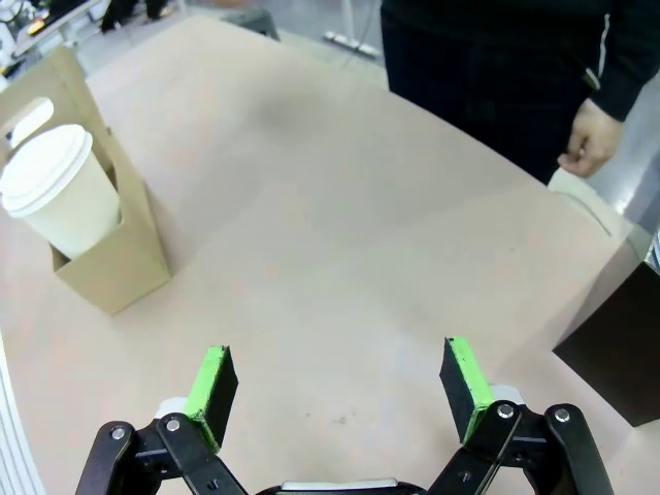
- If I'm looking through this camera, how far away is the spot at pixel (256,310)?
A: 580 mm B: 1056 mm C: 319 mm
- C
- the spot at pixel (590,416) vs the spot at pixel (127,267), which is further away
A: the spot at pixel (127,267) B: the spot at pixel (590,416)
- A
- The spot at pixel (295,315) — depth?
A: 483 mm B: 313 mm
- B
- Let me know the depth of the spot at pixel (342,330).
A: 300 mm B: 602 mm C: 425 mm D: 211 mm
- A
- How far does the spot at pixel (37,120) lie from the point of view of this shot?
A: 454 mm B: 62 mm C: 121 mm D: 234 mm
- D
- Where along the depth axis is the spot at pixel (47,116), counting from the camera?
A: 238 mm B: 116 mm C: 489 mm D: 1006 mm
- A
